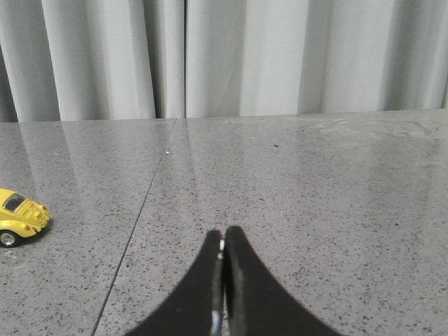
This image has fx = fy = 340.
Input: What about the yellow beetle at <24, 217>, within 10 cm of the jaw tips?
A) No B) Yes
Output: A
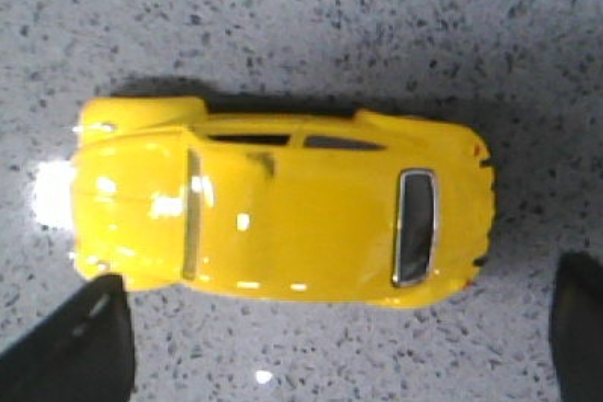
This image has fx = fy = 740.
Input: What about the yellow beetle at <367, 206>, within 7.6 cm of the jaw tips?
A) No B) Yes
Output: B
